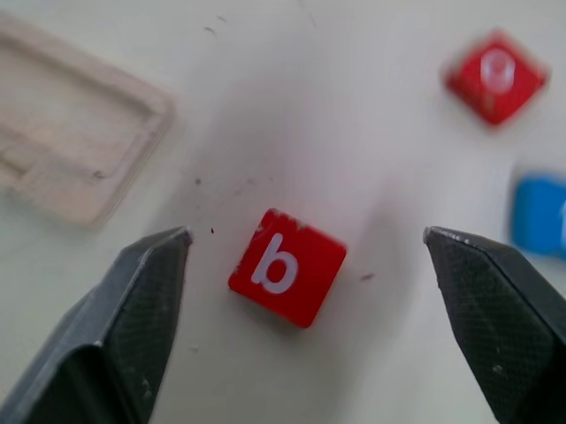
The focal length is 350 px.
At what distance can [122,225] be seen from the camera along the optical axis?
12.6 centimetres

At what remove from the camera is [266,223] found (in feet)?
0.40

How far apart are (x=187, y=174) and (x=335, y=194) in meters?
0.06

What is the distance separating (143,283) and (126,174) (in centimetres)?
7.2

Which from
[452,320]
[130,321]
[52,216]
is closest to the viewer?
[130,321]

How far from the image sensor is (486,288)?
0.07 meters

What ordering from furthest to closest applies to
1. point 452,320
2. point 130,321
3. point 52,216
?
point 52,216 → point 452,320 → point 130,321

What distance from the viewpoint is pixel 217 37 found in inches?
6.00

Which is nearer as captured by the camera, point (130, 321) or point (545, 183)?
point (130, 321)

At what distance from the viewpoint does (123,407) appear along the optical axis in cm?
6.1

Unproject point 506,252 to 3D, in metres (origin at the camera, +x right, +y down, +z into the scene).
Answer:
(0.049, 0.009, 0.075)

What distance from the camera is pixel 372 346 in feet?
0.39

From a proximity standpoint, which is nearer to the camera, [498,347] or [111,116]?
[498,347]

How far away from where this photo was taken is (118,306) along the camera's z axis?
0.06 m

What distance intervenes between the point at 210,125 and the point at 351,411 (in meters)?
0.12

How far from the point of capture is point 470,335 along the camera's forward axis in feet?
0.26

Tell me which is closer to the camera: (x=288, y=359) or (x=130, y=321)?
(x=130, y=321)

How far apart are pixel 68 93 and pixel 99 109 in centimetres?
1.4

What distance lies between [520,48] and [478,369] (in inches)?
6.05

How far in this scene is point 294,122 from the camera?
5.70 inches

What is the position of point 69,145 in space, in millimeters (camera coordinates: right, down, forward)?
(-79, -25, 130)

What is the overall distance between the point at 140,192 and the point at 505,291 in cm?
11.8

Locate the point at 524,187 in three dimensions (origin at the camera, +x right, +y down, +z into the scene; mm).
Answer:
(100, -10, 140)
